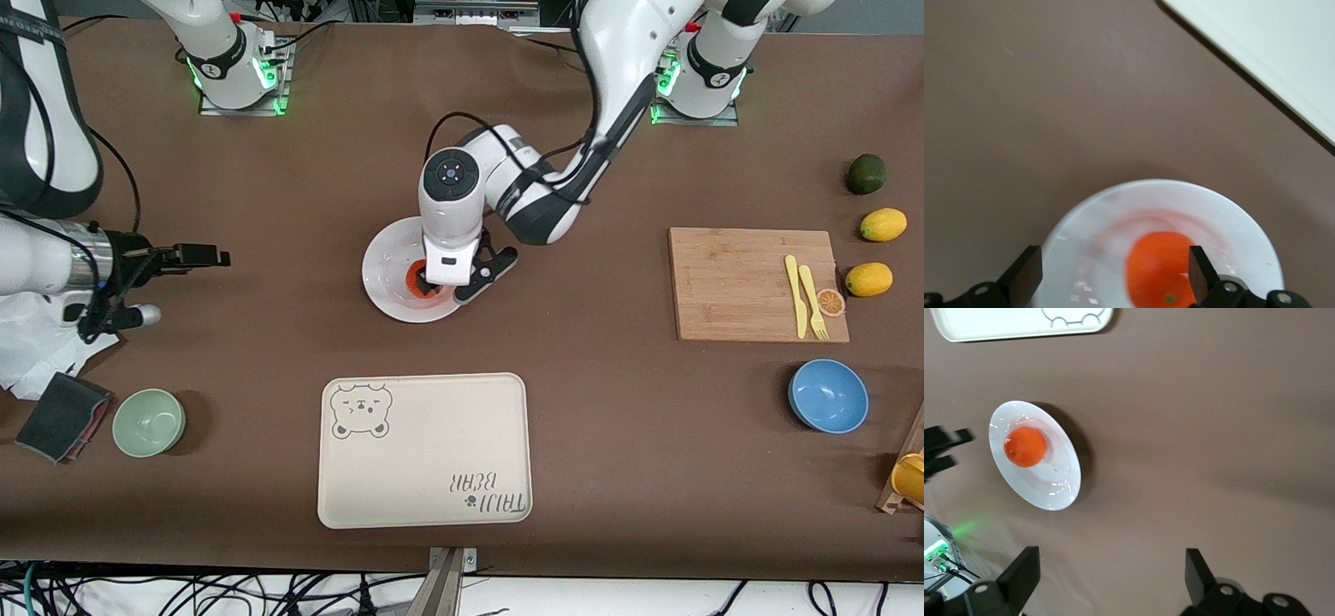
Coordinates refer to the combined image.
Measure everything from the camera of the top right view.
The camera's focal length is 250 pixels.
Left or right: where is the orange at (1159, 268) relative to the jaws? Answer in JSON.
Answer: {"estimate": "right"}
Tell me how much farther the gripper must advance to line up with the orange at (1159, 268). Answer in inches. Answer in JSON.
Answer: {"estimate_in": 2.2}
